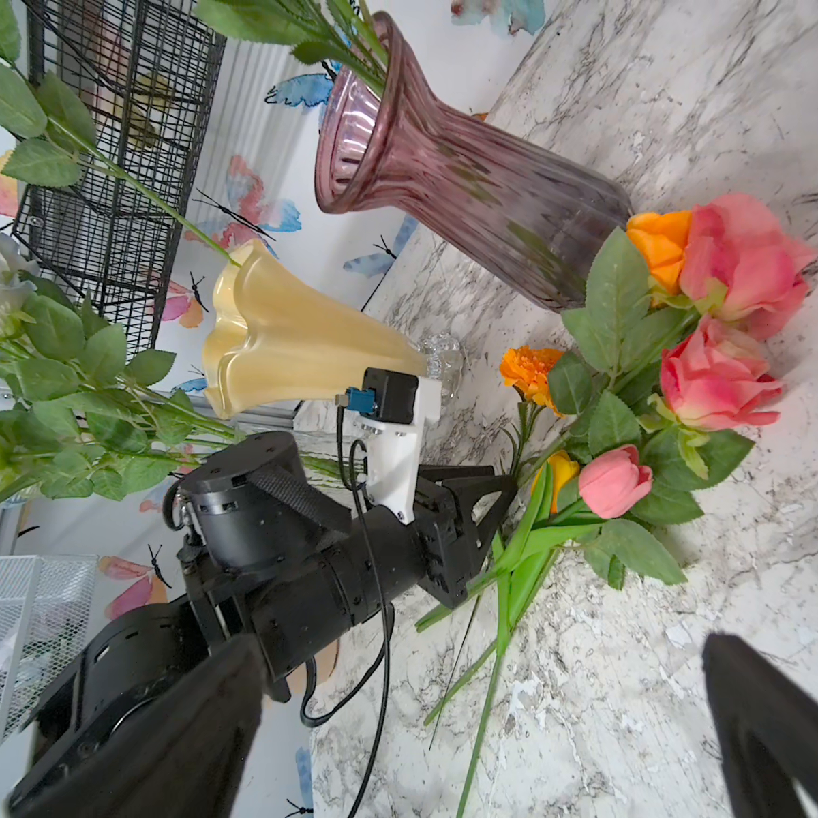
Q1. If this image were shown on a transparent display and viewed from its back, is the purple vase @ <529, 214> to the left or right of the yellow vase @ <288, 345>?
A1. Left.

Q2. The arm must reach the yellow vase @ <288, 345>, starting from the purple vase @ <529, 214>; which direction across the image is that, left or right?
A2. Left.

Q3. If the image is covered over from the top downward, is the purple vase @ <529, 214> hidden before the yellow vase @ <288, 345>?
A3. Yes.

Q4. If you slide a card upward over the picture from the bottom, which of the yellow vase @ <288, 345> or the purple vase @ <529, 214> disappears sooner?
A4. The yellow vase.

